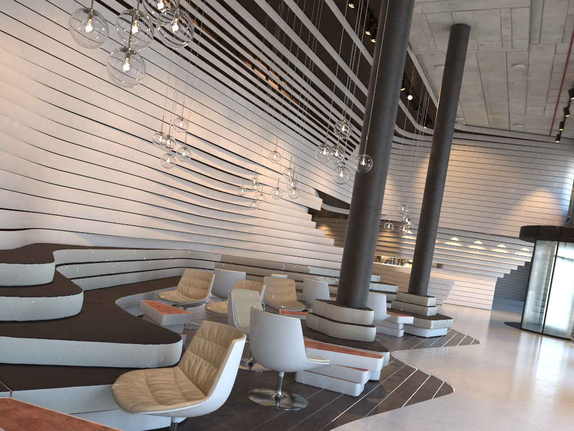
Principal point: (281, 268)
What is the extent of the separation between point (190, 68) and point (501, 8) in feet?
18.4

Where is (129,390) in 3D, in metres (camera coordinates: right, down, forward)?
(-0.86, 0.69, 2.82)

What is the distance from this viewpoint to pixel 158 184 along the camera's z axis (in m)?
7.77

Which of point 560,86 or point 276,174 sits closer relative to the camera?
point 276,174

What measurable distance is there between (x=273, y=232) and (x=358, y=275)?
17.7ft

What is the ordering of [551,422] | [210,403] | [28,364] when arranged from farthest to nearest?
[551,422]
[28,364]
[210,403]

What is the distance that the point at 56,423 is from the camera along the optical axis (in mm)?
2244

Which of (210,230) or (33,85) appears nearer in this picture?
(33,85)

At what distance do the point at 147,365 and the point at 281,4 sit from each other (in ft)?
26.0

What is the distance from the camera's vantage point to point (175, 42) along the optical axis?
2.22 meters

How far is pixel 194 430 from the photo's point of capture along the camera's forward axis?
131 inches

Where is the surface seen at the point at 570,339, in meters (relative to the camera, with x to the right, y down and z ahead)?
(7.10, 1.74, 12.13)

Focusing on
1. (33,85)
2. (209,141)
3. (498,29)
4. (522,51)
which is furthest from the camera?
(522,51)

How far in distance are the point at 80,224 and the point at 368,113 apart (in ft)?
12.7

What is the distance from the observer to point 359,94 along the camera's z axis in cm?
1331

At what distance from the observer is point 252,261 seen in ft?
35.4

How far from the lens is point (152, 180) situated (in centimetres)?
772

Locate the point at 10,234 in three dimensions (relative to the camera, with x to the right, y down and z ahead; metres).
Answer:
(-2.41, -0.31, 4.39)

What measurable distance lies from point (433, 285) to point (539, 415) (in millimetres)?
12796

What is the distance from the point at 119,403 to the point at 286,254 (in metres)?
8.67

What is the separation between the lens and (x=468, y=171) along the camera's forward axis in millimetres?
17043

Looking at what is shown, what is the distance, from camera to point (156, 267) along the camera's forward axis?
28.0ft
